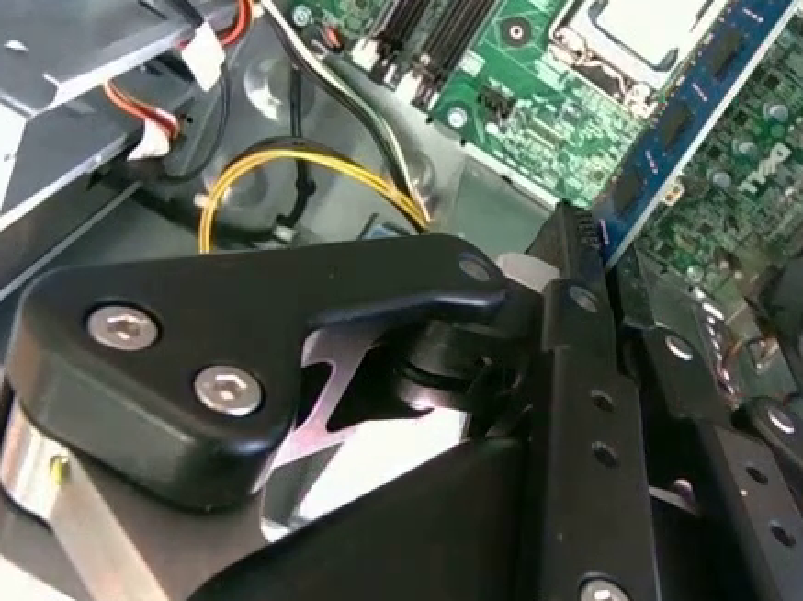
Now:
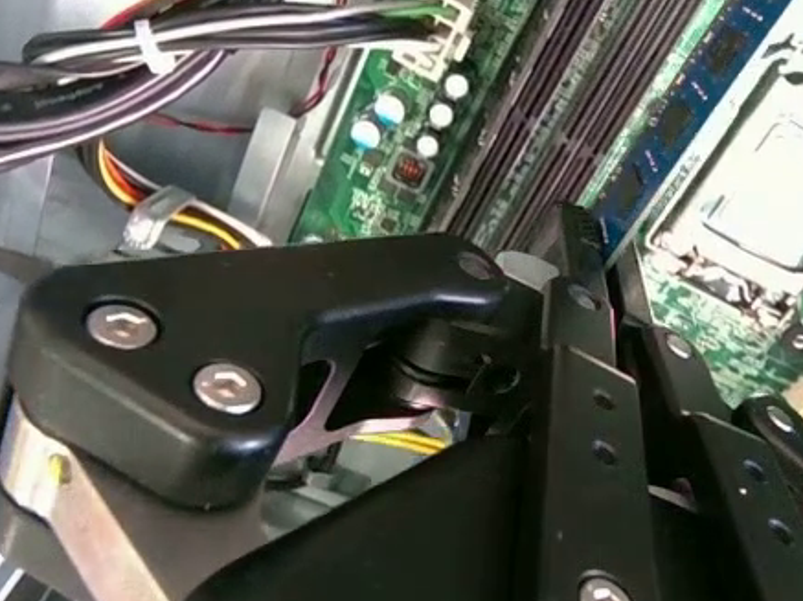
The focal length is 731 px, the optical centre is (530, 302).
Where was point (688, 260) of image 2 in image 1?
[580, 54]
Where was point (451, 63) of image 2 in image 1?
out of view
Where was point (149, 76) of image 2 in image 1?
out of view
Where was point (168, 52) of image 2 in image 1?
out of view
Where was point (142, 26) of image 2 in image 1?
out of view
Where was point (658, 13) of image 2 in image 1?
out of view
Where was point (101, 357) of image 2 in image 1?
on the gripper
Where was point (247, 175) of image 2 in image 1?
out of view
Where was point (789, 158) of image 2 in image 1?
out of view
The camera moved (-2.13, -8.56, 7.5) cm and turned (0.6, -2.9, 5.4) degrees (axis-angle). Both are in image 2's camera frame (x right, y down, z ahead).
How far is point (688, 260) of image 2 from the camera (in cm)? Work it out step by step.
Same point in image 1: (580, 54)
Lens distortion: small
Corrected for the turn = (580, 54) rotated by (-0.6, 2.9, -5.4) degrees = (594, 56)
Shift in y = 56 - 260 = -204 px
Pixels from centre = 56 - 302 = -246 px
Depth = (focal length * move down - pixels from centre * move ahead) / shift = (731 * (-8.56) - (-246) * 7.5) / (-204) = (-6257.36 - (-1845)) / (-204) = -4412.36 / (-204) = 21.6 cm
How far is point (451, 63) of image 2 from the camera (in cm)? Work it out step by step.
Same point in image 1: out of view, so can't triangulate
Depth by eye: about 18.0 cm
